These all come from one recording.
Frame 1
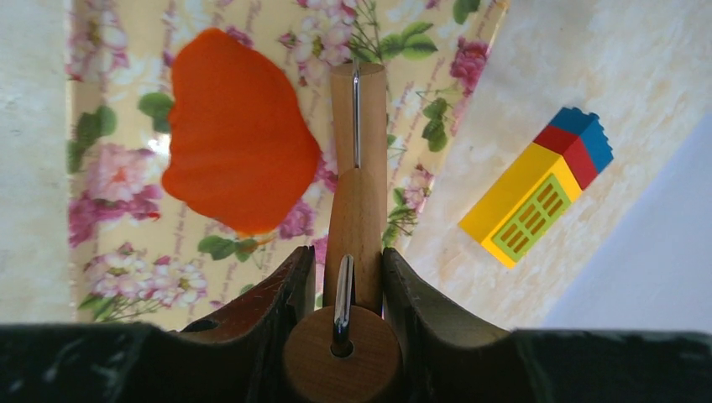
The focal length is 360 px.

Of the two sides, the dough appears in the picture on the left.
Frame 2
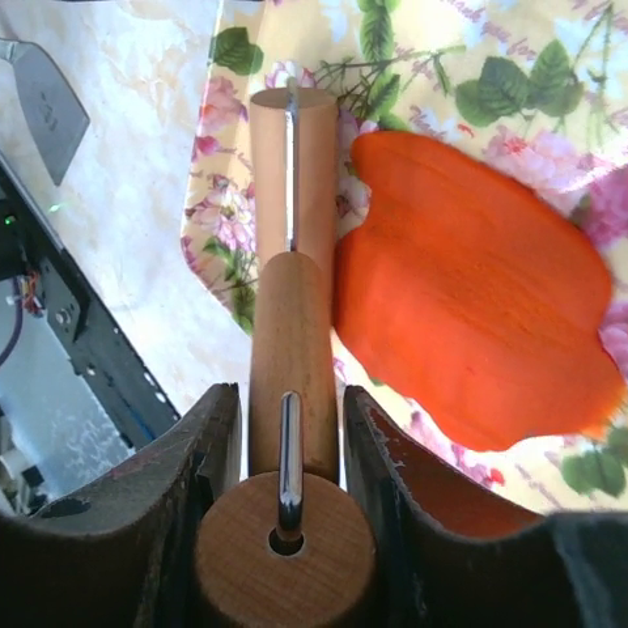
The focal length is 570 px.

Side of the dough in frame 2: right.
